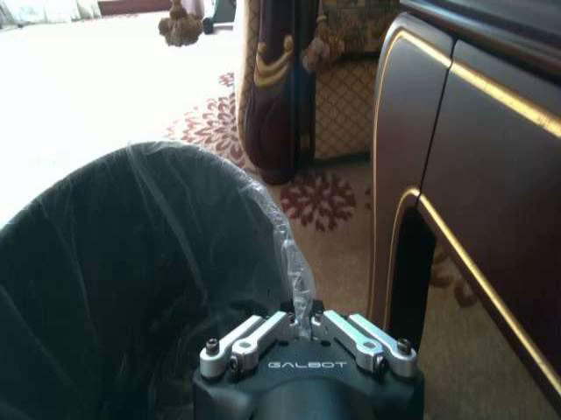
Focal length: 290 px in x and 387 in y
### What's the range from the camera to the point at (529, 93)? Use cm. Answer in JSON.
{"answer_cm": 16.0}

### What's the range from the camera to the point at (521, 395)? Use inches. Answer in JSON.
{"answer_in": 18.0}

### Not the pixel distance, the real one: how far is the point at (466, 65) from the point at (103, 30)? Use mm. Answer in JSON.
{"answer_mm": 2789}

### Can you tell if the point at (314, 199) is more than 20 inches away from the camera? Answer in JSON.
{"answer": true}

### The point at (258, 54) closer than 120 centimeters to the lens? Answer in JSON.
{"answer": true}

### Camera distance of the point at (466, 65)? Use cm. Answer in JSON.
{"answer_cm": 19.7}

